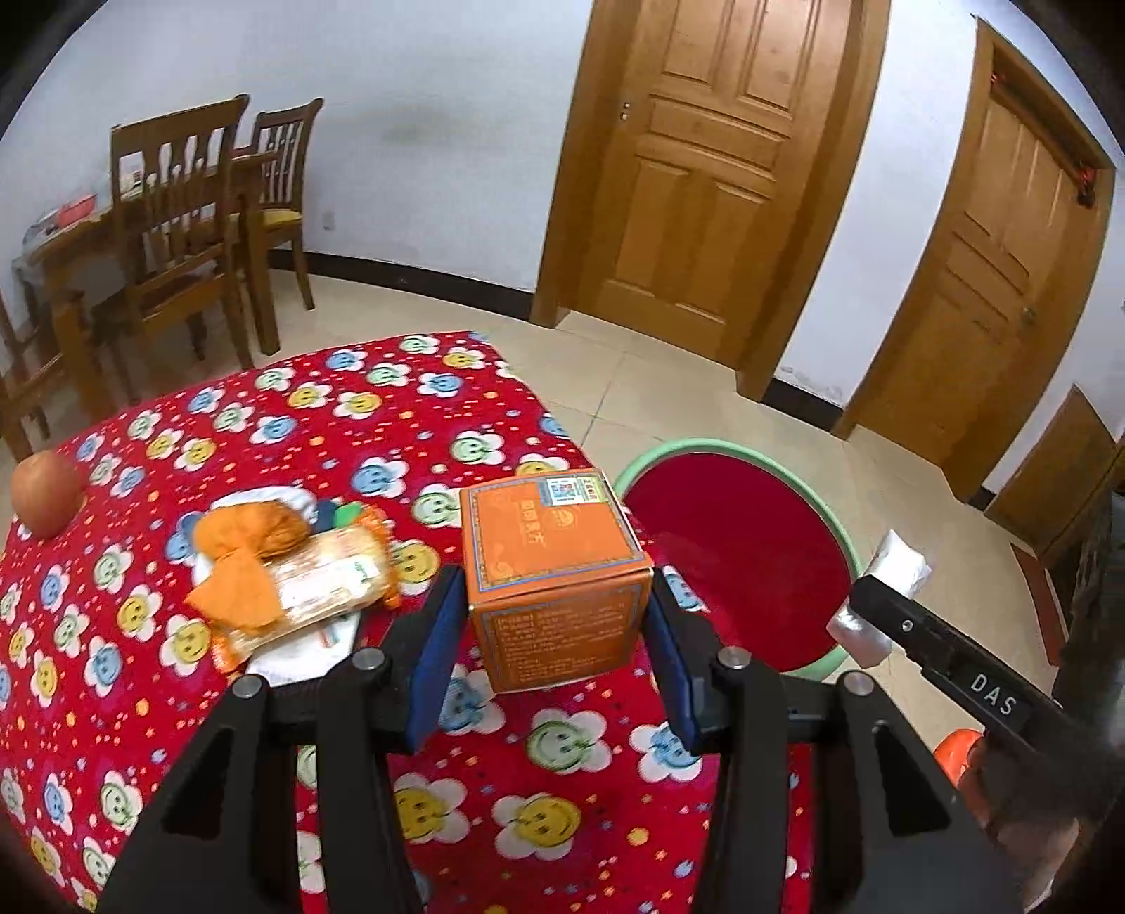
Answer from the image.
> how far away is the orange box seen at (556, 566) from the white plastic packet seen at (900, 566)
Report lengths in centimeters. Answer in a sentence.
The direct distance between the white plastic packet seen at (900, 566) and the orange box seen at (556, 566) works out to 18.7 cm.
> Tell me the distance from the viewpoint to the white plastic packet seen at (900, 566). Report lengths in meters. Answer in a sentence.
In this image, the depth of the white plastic packet seen at (900, 566) is roughly 0.163 m.
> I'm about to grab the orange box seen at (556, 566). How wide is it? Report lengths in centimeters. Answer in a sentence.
Measured across, the orange box seen at (556, 566) comes to 4.2 cm.
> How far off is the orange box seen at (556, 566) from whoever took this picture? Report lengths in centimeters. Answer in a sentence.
The distance between the lens and the orange box seen at (556, 566) is 9.7 cm.
